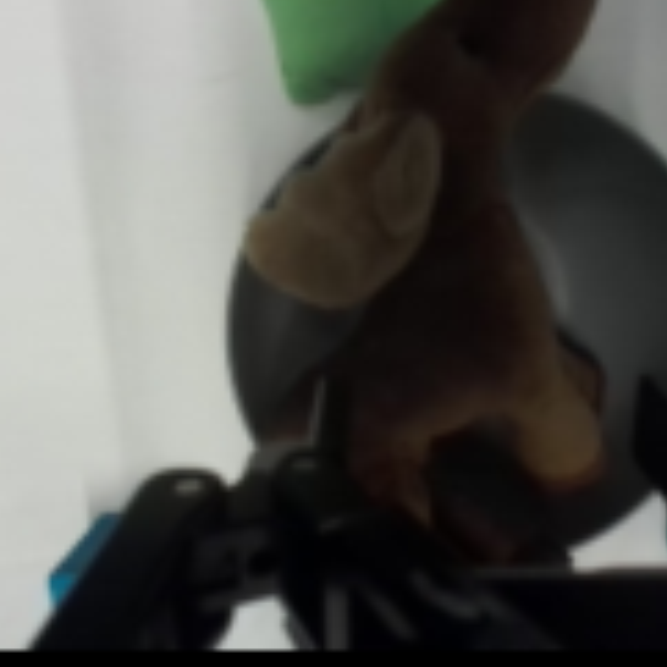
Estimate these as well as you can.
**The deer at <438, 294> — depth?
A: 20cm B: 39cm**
A

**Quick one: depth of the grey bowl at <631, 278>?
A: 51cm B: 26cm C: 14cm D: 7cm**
B

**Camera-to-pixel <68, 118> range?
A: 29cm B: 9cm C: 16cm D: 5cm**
A

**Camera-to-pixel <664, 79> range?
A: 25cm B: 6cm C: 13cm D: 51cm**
A

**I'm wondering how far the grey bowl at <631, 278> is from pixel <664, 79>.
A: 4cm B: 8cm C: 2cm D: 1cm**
B

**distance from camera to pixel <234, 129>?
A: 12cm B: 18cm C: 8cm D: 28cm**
D

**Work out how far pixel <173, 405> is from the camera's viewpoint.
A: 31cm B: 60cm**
A

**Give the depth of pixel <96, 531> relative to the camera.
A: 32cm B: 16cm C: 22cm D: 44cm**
A

